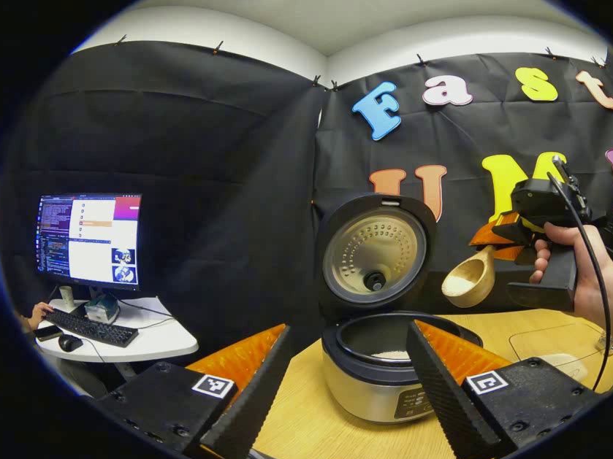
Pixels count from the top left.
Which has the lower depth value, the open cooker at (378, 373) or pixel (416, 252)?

It's the open cooker at (378, 373).

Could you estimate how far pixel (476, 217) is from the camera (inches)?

Depth: 24.1 in.

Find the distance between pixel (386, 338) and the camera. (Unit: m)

Maybe 0.389 m.

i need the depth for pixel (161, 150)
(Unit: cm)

I'd say 70.3 cm.

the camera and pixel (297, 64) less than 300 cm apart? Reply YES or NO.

YES

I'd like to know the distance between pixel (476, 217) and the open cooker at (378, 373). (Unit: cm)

The distance is about 67.1 cm.

